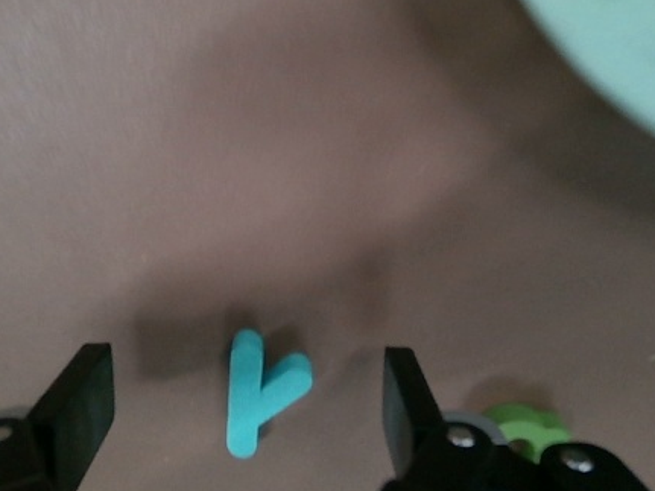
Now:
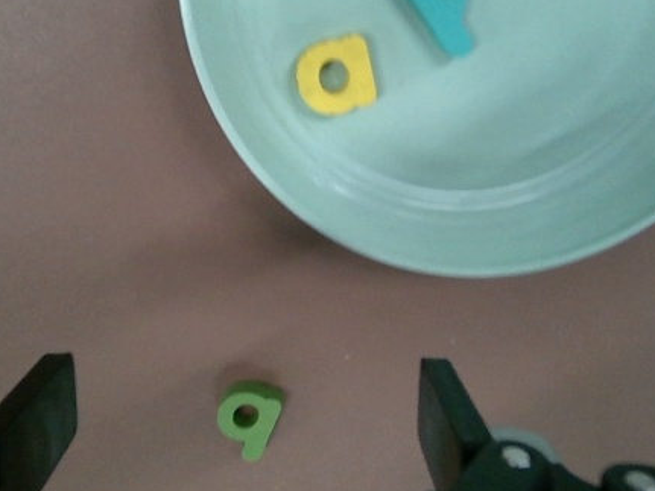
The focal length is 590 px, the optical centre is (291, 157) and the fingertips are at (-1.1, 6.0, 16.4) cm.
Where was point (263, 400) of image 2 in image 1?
[543, 431]
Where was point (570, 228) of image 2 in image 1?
out of view
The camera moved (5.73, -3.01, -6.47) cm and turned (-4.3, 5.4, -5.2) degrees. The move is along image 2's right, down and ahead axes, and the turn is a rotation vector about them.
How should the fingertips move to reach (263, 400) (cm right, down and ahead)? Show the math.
Same point in image 1: (543, 431)
Lens distortion: small
With the camera's turn undone = (543, 431) rotated by (4.3, -5.4, 5.2) degrees = (451, 389)
Shift in x = 451 − 263 = 188 px
Pixels from centre = 451 − 291 = 160 px
Depth = (focal length × move right − pixels from centre × move ahead) / shift = (590 × 5.73 − 160 × (-6.47)) / 188 = (3380.7 − (-1035.2)) / 188 = 4415.9 / 188 = 23.5 cm
Right of the camera = (x − centre x) × depth / focal length = (263 − 291) × 23.5 / 590 = -1.1 cm
Down from the camera = (y − centre y) × depth / focal length = (400 − 157) × 23.5 / 590 = 9.7 cm
From the fingertips = (right, down, depth) − fingertips = (-1.1, 9.7, 23.5) − (-1.1, 6.0, 16.4) = (0.0, 3.7, 7.1) cm
Would the fingertips close on that exact spot? no
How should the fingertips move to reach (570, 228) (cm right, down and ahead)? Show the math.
Same point in image 1: out of view, so can't triangulate
Depth by eye ≈ 20.6 cm
Right of the camera = (x − centre x) × depth / focal length = (570 − 291) × 20.6 / 590 = 9.7 cm
Down from the camera = (y − centre y) × depth / focal length = (228 − 157) × 20.6 / 590 = 2.5 cm
From the fingertips = (right, down, depth) − fingertips = (9.7, 2.5, 20.6) − (-1.1, 6.0, 16.4) = (10.8, -3.5, 4.2) cm
Would the fingertips close on that exact spot? no
